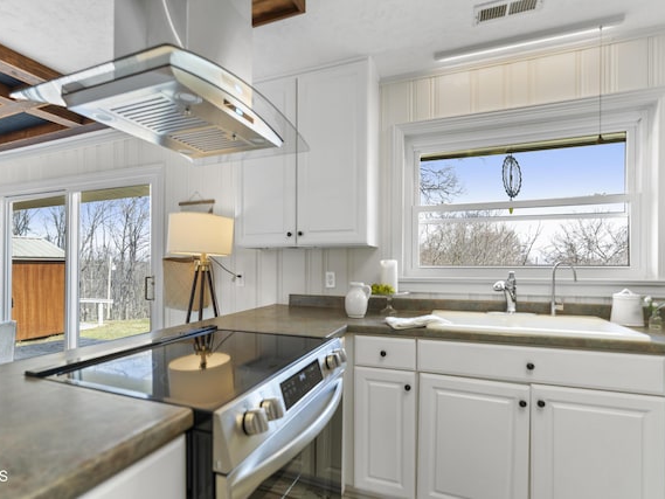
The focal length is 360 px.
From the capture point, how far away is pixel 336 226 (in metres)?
2.11

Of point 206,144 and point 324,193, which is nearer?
point 206,144

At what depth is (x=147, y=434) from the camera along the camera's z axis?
0.64 m

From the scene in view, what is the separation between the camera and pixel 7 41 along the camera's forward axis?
1.83 m

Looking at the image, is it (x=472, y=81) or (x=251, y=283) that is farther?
(x=251, y=283)

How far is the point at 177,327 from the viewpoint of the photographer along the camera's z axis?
164cm

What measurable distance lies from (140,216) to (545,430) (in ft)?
10.5

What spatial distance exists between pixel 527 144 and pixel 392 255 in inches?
41.0

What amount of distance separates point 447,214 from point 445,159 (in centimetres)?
36

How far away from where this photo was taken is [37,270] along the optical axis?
150 inches

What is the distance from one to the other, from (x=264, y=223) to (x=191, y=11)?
130cm

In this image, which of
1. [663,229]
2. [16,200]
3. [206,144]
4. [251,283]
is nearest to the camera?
[206,144]

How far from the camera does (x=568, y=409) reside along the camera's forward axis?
1479mm

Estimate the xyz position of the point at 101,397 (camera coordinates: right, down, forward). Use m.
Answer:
(-0.51, 0.33, 0.78)

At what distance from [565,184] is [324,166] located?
140 centimetres

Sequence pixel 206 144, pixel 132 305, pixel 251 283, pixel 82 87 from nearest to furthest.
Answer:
1. pixel 82 87
2. pixel 206 144
3. pixel 251 283
4. pixel 132 305

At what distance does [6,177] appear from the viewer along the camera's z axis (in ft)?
12.6

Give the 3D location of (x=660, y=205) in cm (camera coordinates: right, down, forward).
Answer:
(167, -23, 191)

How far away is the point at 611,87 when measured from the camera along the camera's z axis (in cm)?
200

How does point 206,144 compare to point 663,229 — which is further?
point 663,229

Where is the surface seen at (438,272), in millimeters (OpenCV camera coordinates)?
(671, 148, 2335)

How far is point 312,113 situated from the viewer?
85.0 inches

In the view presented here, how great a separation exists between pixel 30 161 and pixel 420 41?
13.0ft
